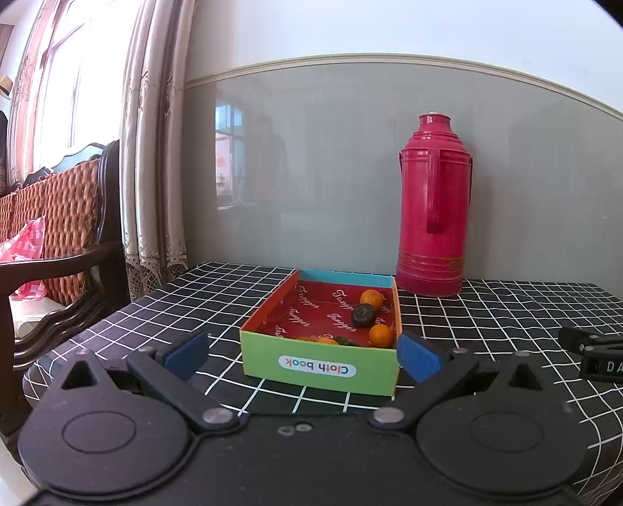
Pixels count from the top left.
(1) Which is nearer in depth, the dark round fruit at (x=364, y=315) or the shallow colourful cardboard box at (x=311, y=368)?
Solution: the shallow colourful cardboard box
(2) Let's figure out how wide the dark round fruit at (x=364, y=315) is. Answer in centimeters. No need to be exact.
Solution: 4 centimeters
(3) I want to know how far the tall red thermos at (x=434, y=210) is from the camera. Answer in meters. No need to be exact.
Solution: 0.48 meters
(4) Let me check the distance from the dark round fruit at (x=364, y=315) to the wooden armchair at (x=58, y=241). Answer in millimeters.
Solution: 1034 millimeters
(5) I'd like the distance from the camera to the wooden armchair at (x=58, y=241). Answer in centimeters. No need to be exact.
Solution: 76 centimeters
